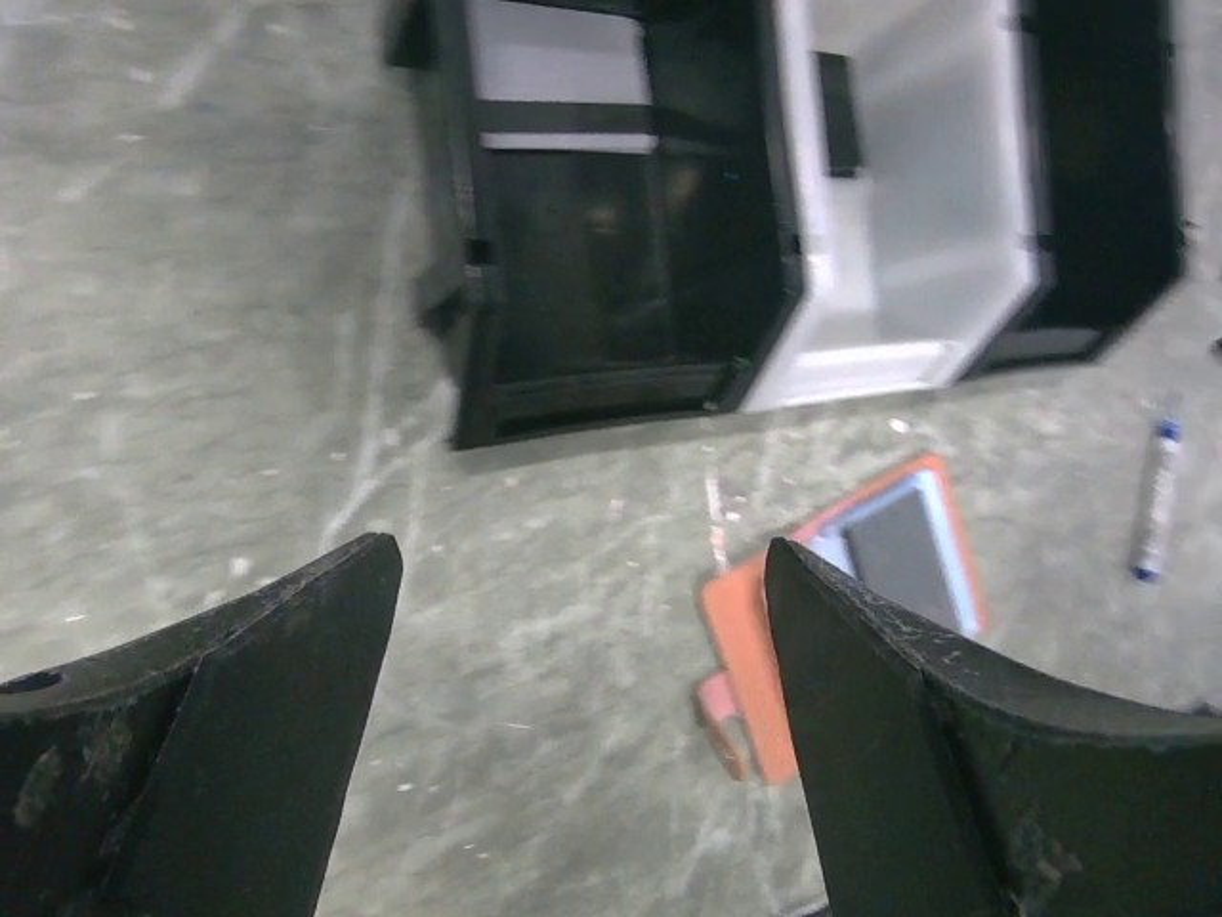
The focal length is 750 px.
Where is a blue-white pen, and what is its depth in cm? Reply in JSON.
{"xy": [1152, 539], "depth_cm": 47.8}
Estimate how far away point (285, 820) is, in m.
0.098
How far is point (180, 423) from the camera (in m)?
0.246
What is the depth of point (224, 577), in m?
0.252
